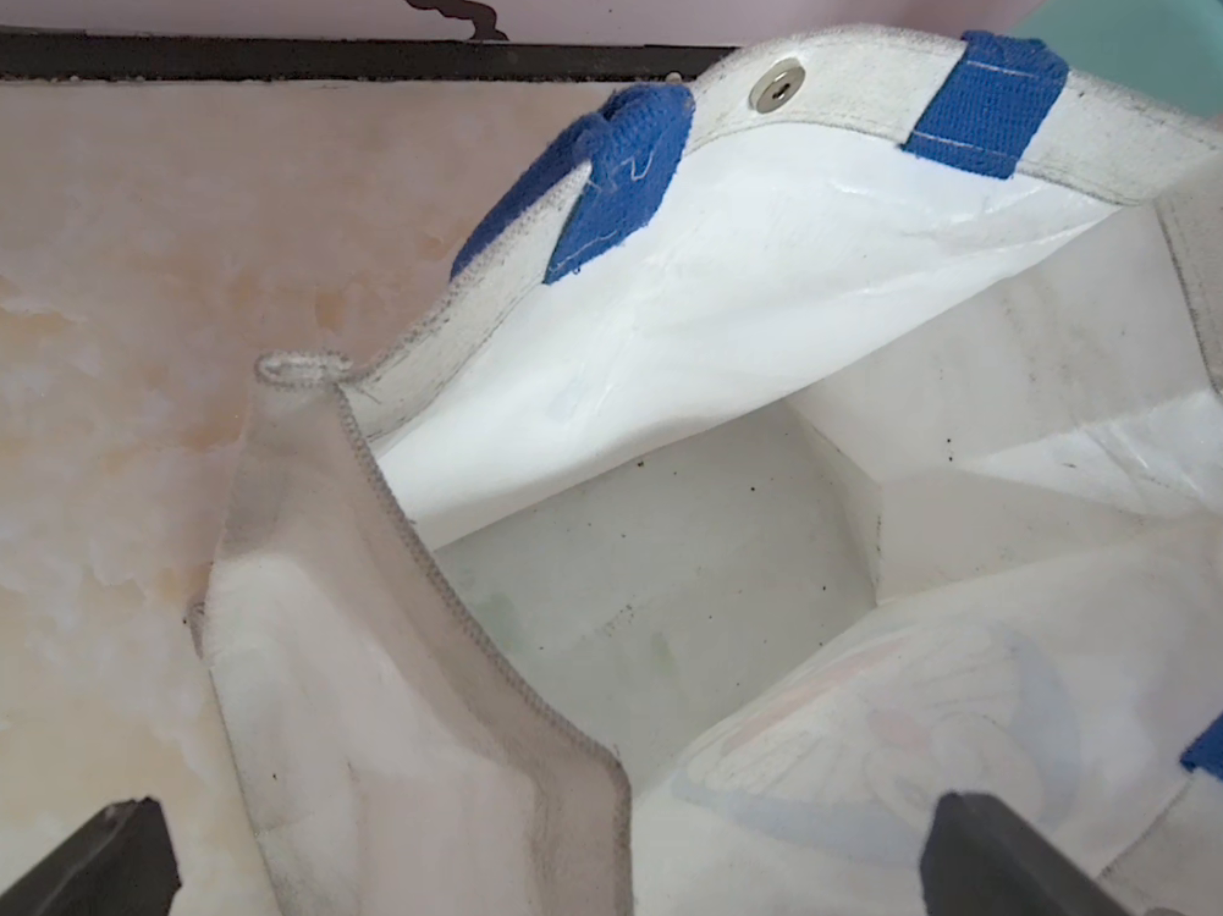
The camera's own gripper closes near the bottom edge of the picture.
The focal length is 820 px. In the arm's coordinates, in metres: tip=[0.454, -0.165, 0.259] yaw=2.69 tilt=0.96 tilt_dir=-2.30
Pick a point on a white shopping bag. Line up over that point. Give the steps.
White shopping bag: at (741, 546)
Where the gripper would land: (299, 816)
Gap right in the image: about 0.204 m
Gap up in the image: about 0.114 m
Image right, in the arm's axes = (cos(yaw), sin(yaw)) = (cos(2.69), sin(2.69)) = (-0.900, 0.436)
Image up, in the arm's axes = (-sin(yaw), cos(yaw)) = (-0.436, -0.900)
Move = gap right * image right + gap up * image up = 0.204 * (-0.900, 0.436) + 0.114 * (-0.436, -0.900) = (-0.233, -0.014) m
Goal = tip + move = (0.454, -0.165) + (-0.233, -0.014) = (0.221, -0.179) m
Distance to move = sqrt((-0.233)^2 + (-0.014)^2) = 0.233 m
Lined up to begin with (within 0.02 m)? 0.233 >= 0.02, so no
